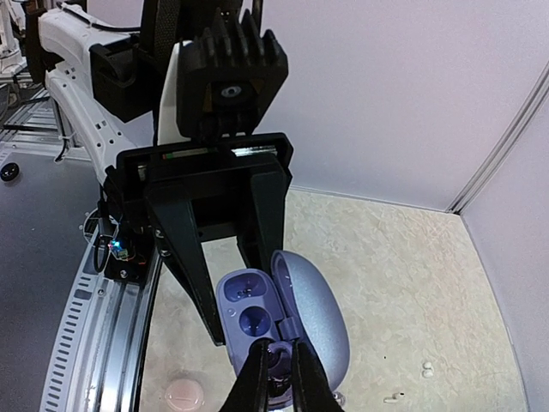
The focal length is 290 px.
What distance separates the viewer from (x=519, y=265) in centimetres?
49.3

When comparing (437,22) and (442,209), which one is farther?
(442,209)

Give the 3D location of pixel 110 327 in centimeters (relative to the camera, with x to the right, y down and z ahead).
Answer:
(-23.4, 17.3, 34.3)

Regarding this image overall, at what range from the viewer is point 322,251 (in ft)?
1.706

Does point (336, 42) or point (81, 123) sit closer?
point (81, 123)

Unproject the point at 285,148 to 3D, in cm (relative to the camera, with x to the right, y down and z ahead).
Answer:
(0.6, -3.3, 17.3)

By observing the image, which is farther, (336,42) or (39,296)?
(336,42)

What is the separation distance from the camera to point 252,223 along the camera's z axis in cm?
14.6

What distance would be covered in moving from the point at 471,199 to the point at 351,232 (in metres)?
0.414

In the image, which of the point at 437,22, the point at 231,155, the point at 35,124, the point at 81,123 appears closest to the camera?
the point at 231,155

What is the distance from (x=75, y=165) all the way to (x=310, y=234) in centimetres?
51.4

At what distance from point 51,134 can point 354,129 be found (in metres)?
0.726

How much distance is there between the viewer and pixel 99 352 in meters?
0.314

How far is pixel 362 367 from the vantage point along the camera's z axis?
383 millimetres

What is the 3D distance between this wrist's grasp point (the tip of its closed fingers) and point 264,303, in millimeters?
28

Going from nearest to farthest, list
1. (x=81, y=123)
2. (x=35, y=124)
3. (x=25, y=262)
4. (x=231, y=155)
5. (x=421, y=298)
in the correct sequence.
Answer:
(x=231, y=155), (x=81, y=123), (x=25, y=262), (x=421, y=298), (x=35, y=124)

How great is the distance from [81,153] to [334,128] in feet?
1.829

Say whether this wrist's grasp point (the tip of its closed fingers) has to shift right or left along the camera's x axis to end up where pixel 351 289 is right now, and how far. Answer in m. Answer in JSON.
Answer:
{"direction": "right", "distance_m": 0.128}

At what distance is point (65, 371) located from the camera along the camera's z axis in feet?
0.916

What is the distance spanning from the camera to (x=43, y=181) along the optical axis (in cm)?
47.4

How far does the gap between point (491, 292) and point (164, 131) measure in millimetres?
730

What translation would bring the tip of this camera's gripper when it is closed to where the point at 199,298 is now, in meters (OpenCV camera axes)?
(-0.035, -0.012, 0.027)

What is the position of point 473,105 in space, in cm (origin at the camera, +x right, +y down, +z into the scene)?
(43.3, -21.7, 51.3)

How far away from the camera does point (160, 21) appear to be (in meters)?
0.150

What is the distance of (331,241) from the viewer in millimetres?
540

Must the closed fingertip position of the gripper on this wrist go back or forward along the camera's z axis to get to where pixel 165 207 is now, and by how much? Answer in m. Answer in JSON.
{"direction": "forward", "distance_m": 0.035}

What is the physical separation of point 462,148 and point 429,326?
42.6 centimetres
